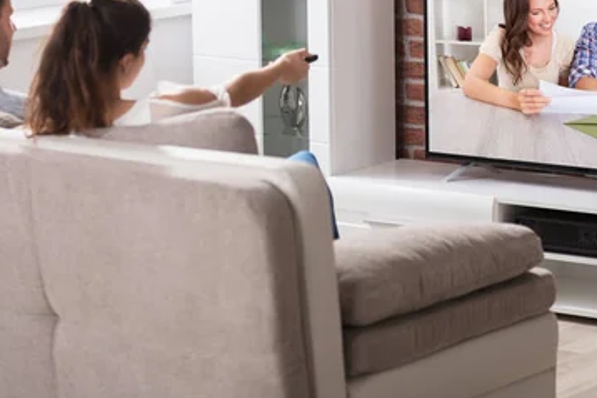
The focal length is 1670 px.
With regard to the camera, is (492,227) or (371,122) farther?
(371,122)

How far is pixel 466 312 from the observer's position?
344 cm

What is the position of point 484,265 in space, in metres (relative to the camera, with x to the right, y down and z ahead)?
(0.39, 0.14, 3.46)

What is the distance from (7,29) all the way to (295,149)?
6.80 ft

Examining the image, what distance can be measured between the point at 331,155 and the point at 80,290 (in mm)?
2286

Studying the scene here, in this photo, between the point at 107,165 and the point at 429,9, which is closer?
the point at 107,165

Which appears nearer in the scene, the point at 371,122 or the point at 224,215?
the point at 224,215

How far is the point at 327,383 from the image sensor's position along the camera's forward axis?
3.16 meters

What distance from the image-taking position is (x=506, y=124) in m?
5.29

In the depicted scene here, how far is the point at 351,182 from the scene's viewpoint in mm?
5447

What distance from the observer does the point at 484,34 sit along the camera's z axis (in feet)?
17.3

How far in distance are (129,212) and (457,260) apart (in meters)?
0.68

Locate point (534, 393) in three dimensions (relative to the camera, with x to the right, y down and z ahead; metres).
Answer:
(0.52, 0.43, 3.68)

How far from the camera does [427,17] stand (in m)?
5.39

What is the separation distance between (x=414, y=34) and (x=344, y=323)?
2638mm

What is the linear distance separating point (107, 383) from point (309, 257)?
1.81 feet

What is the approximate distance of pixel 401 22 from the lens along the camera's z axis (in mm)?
5761

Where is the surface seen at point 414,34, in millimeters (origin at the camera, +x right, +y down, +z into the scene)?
(400, -570, 5741)

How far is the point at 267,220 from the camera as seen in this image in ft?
9.99

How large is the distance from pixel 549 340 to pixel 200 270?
926 millimetres

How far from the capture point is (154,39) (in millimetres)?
6087
